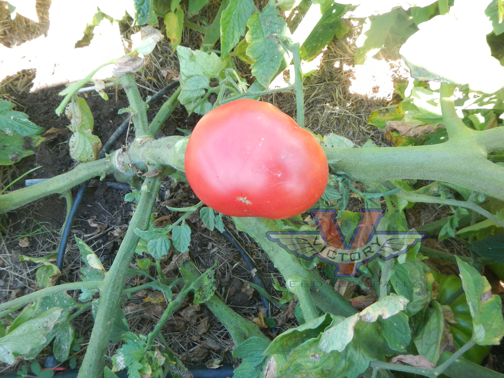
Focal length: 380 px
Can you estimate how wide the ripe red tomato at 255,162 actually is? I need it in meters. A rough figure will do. It measures about 0.09 m.
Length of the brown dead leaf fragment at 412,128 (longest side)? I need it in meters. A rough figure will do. Probably 0.05 m.
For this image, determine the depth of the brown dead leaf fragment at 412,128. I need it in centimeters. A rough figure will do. It's 35 cm away.
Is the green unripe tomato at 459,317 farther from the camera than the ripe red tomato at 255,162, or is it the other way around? Looks like the green unripe tomato.
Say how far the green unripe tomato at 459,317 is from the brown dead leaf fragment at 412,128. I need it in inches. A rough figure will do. Just about 7 in.
